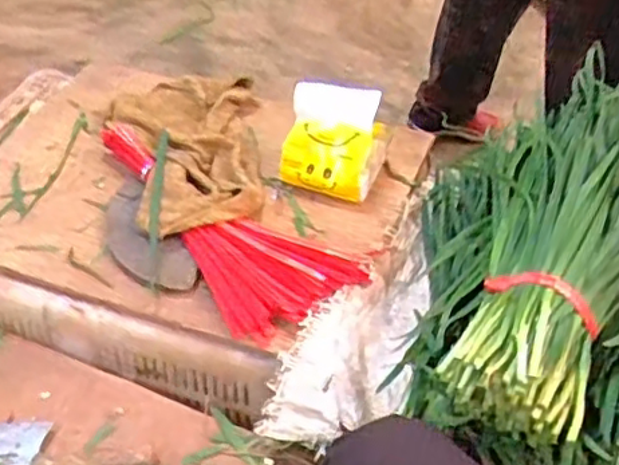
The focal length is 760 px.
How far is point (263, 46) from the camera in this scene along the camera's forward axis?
6.040ft

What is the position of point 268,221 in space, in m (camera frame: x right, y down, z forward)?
(-0.046, -0.012, 0.857)

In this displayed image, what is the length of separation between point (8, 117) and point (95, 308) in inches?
15.37

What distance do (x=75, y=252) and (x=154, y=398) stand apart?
0.188 meters

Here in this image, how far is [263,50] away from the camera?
1843 mm

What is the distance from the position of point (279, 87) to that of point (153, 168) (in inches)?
35.74

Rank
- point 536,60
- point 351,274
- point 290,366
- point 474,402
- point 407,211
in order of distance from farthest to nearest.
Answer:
1. point 536,60
2. point 407,211
3. point 351,274
4. point 290,366
5. point 474,402

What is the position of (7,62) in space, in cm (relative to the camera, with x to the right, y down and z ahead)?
(-70.3, -39.6, 176.2)

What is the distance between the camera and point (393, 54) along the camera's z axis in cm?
187.8

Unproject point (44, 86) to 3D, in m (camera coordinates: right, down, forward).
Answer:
(-0.378, -0.209, 1.083)

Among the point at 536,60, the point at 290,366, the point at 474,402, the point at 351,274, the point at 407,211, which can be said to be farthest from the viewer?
the point at 536,60

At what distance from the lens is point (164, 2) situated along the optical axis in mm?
1955

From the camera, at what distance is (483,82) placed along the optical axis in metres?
1.811

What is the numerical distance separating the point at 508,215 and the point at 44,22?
4.313 ft

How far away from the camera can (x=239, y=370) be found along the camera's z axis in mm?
767

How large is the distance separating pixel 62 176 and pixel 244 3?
124.3 centimetres

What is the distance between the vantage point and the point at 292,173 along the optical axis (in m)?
0.915

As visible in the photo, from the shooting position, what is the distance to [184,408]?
0.770 meters

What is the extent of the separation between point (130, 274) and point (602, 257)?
46.4cm

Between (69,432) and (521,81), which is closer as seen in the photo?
(69,432)

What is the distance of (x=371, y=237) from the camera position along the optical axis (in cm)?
86.1

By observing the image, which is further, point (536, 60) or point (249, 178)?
point (536, 60)

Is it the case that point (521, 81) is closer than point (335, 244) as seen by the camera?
No
